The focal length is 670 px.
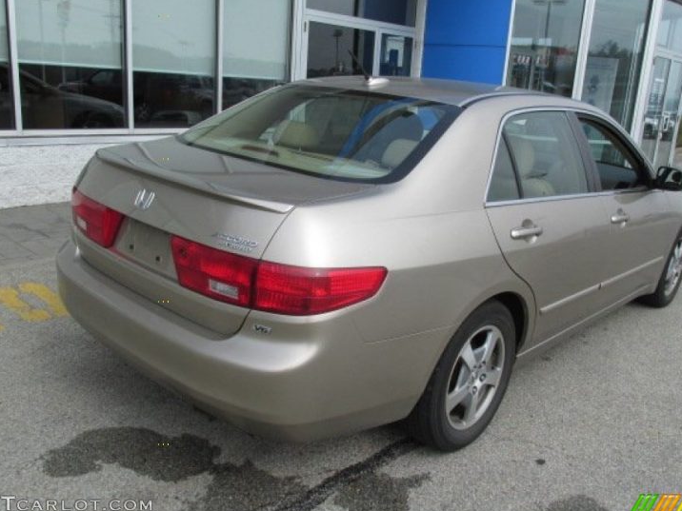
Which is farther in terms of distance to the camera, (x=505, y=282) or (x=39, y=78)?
(x=39, y=78)

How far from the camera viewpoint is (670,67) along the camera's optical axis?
12.2m

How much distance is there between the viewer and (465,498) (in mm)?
2699

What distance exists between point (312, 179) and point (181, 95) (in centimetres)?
589

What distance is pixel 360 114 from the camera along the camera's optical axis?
10.4ft

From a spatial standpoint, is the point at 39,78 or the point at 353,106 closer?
the point at 353,106

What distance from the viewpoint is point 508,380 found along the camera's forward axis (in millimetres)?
3266

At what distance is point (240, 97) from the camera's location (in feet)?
28.1

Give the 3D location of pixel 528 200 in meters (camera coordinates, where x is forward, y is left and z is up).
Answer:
(3.17, -0.89, 0.26)

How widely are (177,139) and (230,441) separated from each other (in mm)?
1542

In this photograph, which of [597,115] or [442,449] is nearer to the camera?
[442,449]

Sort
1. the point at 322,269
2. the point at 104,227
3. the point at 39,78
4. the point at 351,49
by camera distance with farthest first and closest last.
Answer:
the point at 351,49
the point at 39,78
the point at 104,227
the point at 322,269

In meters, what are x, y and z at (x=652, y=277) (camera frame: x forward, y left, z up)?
(4.75, -2.23, -0.16)

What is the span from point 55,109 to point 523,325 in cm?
572

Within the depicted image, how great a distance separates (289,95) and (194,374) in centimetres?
181

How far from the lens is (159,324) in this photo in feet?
8.40

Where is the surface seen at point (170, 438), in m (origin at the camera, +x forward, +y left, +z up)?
(2.94, 0.75, -0.80)

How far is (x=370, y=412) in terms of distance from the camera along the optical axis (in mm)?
2528

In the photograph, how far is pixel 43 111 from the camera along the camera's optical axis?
22.7 feet

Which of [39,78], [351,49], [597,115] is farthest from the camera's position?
[351,49]

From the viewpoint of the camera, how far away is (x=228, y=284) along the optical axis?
7.70ft

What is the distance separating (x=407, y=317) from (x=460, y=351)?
457 mm

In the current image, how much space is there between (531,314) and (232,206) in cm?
164
